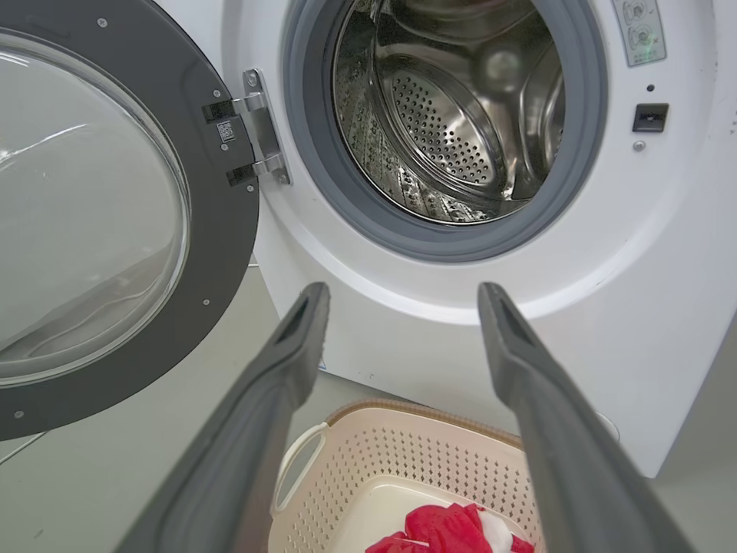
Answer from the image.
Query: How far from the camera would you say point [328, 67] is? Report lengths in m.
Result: 0.450 meters
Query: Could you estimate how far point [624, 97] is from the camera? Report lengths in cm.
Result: 28.2 centimeters
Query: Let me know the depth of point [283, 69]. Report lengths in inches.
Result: 17.0 inches
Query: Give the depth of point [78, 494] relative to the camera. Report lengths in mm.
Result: 663 millimeters
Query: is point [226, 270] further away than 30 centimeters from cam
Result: yes
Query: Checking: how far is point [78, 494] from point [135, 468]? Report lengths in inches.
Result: 3.8 inches
